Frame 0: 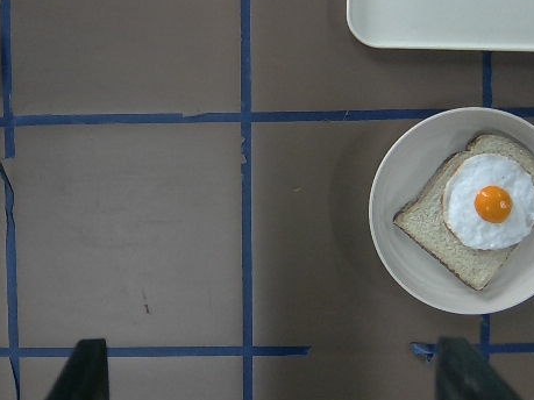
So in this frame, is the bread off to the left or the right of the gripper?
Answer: right
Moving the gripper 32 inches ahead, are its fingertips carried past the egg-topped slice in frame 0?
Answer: yep
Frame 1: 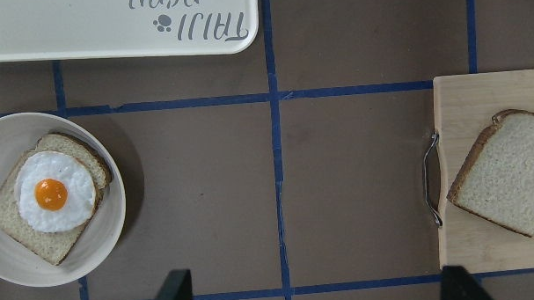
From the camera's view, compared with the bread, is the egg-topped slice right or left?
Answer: left
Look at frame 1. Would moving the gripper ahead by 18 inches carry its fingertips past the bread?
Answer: yep
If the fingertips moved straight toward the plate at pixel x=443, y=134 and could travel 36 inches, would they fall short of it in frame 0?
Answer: nope
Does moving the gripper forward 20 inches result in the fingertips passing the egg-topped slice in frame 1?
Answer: yep
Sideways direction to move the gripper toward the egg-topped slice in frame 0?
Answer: right
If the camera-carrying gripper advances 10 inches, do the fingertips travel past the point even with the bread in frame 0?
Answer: nope
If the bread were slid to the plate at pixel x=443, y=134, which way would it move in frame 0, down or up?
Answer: up
